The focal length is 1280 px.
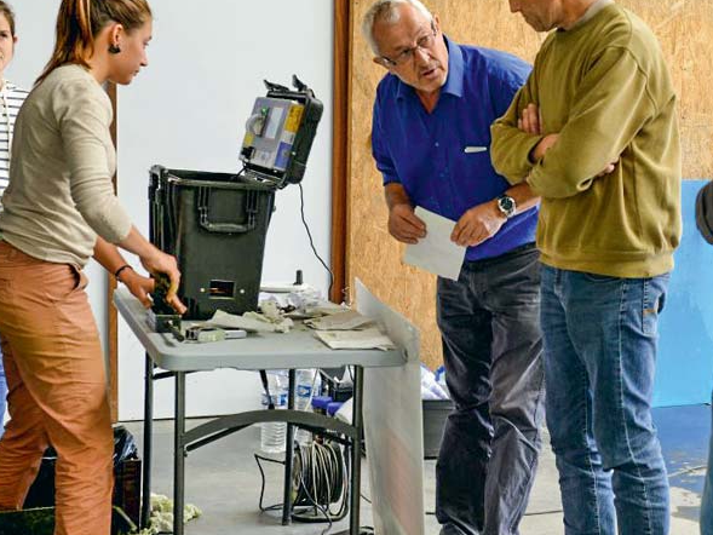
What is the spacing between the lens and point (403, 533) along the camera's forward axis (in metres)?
3.12

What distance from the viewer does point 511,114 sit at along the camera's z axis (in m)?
3.01

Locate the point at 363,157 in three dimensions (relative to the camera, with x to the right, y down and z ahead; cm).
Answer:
(3, -46, 533)

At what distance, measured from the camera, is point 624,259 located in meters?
2.70

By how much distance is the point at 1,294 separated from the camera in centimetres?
287

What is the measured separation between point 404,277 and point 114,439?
88.0 inches

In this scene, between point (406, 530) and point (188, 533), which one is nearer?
point (406, 530)

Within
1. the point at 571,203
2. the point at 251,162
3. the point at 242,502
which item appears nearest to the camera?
the point at 571,203

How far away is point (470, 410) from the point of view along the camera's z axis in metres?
3.44

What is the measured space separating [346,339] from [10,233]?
0.80 metres

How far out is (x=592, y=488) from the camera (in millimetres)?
2992

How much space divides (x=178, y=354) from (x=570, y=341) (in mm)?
874

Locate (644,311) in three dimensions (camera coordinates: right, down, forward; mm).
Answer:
(617, 95, 2744)

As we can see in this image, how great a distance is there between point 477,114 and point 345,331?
2.24ft

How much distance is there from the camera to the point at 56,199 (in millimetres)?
2879

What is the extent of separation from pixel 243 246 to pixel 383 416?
56 centimetres

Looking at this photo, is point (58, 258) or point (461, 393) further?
point (461, 393)

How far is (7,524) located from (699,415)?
10.4 ft

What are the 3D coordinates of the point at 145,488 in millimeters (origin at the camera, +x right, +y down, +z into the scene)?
(-614, 644, 3739)

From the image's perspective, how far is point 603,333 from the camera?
8.97ft

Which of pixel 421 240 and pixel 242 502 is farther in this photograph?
pixel 242 502

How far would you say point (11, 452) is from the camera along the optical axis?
10.5 feet

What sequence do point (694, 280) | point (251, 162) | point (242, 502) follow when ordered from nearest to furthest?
point (251, 162)
point (242, 502)
point (694, 280)
